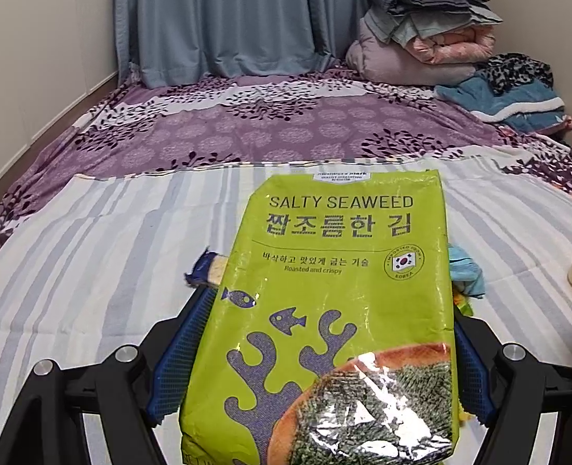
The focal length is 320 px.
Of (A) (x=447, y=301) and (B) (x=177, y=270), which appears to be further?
(B) (x=177, y=270)

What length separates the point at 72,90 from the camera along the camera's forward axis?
0.906 m

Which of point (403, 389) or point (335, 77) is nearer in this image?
point (403, 389)

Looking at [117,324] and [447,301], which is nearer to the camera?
[447,301]

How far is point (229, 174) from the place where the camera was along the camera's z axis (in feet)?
2.304

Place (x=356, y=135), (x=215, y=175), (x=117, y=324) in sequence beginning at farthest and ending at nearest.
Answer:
(x=356, y=135) > (x=215, y=175) > (x=117, y=324)

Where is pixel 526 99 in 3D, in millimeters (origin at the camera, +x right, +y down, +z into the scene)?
(971, -528, 944)

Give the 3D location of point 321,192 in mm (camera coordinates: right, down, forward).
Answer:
(15, -17, 134)

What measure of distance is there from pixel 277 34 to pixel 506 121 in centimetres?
107.2

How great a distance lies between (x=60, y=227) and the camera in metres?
0.490

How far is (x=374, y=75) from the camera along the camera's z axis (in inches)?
49.48

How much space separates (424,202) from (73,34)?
1312 millimetres

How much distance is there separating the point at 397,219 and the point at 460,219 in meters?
0.400

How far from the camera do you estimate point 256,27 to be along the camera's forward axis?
125.4 centimetres

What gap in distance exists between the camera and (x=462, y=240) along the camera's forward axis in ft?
1.322

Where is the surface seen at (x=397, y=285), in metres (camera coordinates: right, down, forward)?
(0.037, 0.018, 0.101)

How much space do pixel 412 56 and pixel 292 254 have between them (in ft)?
4.586

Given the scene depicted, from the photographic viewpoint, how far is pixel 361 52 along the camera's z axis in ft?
4.332

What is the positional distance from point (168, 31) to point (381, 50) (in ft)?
3.207

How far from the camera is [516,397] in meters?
0.052

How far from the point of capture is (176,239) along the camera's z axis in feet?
1.475

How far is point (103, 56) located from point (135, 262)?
119.9cm

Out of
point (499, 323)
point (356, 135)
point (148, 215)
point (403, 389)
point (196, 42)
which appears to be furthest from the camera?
point (196, 42)
